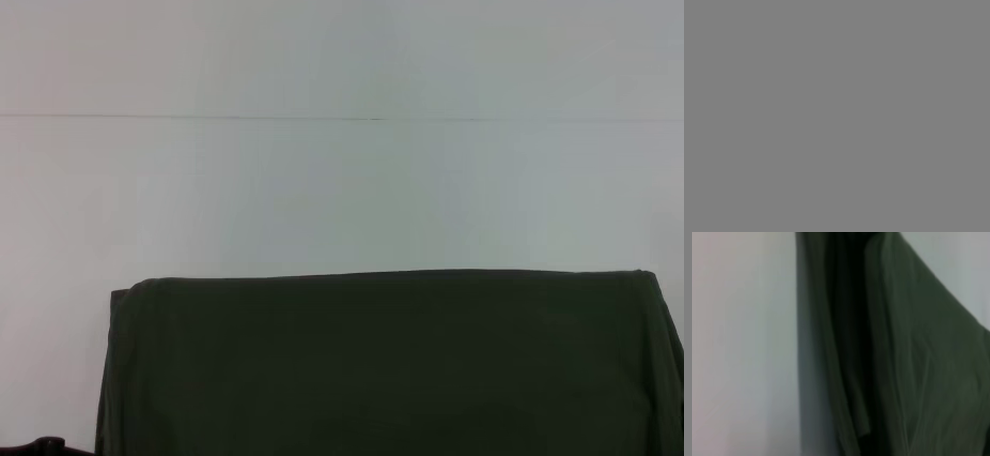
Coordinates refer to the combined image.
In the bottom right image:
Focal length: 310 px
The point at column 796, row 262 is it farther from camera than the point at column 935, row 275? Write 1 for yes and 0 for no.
0

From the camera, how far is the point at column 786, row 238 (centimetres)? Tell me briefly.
Depth: 18.4 cm.

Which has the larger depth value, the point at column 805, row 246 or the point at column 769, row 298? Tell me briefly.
The point at column 805, row 246, it's more distant.

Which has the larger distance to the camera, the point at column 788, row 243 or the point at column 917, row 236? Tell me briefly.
The farther one is the point at column 917, row 236.

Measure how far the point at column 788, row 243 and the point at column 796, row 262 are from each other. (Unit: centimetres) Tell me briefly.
1.2 cm

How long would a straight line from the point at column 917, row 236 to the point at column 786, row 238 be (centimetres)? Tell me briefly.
Around 21.8 cm.

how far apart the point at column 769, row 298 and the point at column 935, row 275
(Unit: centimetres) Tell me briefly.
Approximately 28.2 cm.

